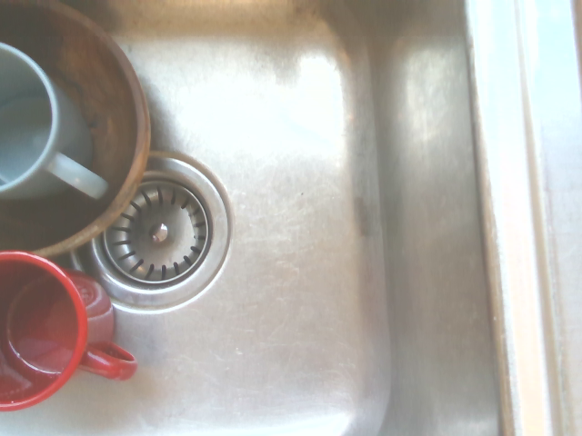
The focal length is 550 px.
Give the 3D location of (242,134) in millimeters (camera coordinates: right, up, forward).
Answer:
(-35, 56, 392)

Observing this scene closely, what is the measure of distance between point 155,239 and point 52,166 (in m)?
0.090

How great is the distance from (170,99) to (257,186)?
8.8 centimetres

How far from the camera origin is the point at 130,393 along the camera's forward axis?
375 mm

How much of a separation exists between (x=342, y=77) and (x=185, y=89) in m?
0.113

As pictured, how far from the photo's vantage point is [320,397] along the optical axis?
0.375m

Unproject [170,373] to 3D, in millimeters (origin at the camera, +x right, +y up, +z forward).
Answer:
(-82, -109, 376)

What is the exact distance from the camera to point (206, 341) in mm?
378

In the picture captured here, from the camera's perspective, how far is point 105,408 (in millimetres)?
374

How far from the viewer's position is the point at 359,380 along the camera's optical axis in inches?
14.84

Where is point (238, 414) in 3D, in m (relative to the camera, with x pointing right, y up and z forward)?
(-0.036, -0.136, 0.373)

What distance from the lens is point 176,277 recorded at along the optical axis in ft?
1.253

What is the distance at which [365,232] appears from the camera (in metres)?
0.385

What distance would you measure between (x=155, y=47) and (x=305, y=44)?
0.350ft

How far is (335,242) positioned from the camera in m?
0.385

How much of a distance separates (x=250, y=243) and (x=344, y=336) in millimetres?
91

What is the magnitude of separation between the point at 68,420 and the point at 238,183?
0.196m

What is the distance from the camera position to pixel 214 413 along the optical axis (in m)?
0.373
